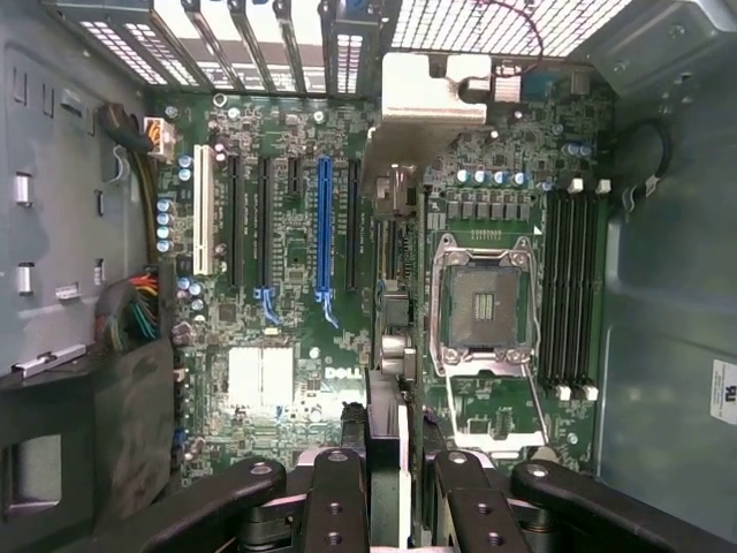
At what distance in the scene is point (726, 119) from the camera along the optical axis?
0.742ft

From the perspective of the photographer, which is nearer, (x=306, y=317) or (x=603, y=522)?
(x=603, y=522)

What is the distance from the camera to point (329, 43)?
0.229m

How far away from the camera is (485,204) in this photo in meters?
0.321

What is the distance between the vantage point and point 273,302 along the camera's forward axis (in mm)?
319

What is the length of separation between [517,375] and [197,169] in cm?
26.1

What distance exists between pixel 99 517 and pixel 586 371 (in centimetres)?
31.6

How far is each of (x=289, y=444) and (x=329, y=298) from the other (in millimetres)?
110

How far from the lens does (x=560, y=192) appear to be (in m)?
0.325

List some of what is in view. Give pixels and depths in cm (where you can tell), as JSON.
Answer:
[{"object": "motherboard", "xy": [288, 380], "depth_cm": 32.0}, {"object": "gpu", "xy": [389, 288]}, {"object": "CPU socket", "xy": [484, 303], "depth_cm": 32.8}]

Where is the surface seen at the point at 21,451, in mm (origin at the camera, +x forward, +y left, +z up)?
(186, 144, -70)

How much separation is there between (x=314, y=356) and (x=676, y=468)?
0.230 meters

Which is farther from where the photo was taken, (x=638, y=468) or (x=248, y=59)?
(x=638, y=468)

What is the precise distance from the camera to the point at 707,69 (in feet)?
0.745

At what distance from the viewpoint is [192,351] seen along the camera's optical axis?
0.318 meters

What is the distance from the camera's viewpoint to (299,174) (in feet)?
1.022

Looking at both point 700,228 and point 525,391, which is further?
point 525,391

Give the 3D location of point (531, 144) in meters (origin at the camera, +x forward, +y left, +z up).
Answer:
(0.324, -0.118, 0.099)
